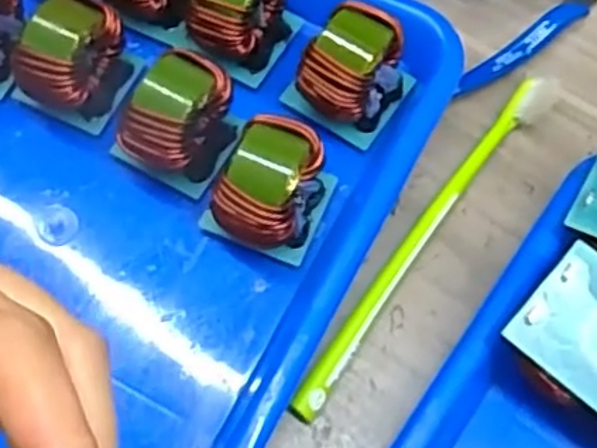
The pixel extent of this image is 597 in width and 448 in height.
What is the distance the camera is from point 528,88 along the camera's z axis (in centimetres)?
37.4

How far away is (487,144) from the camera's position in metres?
0.371

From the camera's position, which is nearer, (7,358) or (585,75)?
(7,358)

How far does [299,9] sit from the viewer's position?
1.259ft

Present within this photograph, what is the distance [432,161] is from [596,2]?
0.424 feet

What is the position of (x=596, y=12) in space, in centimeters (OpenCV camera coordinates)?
(14.9, -10.6, 40.8)

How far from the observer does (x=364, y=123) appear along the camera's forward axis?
14.18 inches

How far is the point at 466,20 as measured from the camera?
1.356 feet

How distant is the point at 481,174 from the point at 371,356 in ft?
0.325

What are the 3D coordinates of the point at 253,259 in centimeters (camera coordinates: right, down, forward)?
(-1.9, 1.5, 34.6)

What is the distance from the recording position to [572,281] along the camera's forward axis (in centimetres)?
29.3

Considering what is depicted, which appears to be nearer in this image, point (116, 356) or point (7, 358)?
point (7, 358)

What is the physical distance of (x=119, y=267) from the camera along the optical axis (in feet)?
1.127

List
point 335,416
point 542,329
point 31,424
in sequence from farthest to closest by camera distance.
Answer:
point 335,416 > point 542,329 > point 31,424

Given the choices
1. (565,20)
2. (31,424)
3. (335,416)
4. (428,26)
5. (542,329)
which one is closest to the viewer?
(31,424)

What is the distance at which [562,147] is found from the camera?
374 millimetres

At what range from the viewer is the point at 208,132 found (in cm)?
34.8

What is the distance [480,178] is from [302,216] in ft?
0.281

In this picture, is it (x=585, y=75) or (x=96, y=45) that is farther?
(x=585, y=75)

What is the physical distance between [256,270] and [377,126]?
0.280ft

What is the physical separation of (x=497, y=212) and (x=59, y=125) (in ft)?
0.661

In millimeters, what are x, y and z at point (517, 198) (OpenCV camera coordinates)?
(97, -12, 365)

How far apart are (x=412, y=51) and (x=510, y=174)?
0.071 metres
